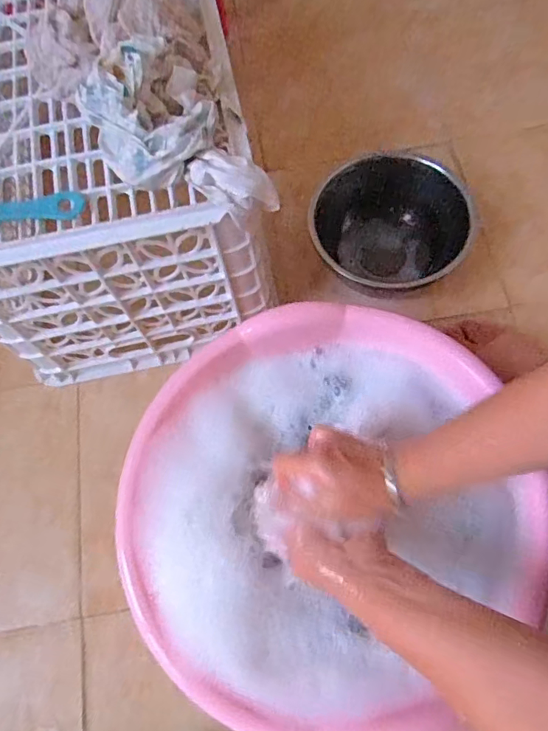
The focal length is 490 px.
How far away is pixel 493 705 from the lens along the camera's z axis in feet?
0.888

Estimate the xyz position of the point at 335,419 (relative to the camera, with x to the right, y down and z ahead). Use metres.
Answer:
(0.066, 0.059, 0.510)

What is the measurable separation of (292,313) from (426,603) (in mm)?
296

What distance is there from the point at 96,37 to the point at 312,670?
58.9 centimetres

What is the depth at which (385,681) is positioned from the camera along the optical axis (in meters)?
0.390

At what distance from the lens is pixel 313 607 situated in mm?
424

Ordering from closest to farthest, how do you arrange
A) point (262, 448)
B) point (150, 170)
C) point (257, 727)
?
point (257, 727)
point (150, 170)
point (262, 448)

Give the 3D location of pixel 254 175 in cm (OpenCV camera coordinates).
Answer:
(-1.5, -16.3, 43.3)

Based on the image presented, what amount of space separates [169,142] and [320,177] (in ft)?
1.314

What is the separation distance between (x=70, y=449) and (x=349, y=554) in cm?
41.4

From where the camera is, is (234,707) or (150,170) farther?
(150,170)

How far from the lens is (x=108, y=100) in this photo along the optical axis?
0.428 m

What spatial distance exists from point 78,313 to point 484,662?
0.497 m

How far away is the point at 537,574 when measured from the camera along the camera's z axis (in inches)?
16.08

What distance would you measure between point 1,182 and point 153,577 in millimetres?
398

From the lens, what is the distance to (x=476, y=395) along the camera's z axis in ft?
1.544

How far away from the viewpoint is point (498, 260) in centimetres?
69.0

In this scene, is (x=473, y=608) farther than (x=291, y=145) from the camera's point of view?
No

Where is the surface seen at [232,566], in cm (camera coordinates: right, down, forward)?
(-3.6, 18.0, 42.7)

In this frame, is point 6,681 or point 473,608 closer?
point 473,608

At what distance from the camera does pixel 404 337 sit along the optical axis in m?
0.497

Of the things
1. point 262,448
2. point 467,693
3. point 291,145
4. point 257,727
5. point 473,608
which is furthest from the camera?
point 291,145

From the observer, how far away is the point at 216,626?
0.402 metres
